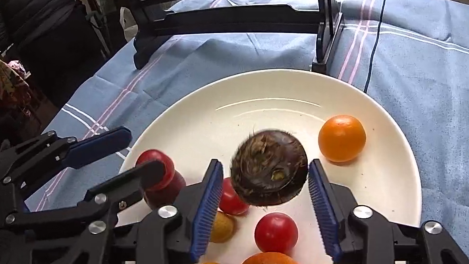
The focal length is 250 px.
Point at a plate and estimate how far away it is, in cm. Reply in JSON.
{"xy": [384, 191], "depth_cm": 16.2}
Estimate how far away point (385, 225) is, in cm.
6.9
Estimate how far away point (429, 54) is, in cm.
27.3
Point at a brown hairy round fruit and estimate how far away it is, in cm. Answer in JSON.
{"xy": [270, 173], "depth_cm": 11.4}
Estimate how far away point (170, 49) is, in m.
0.419
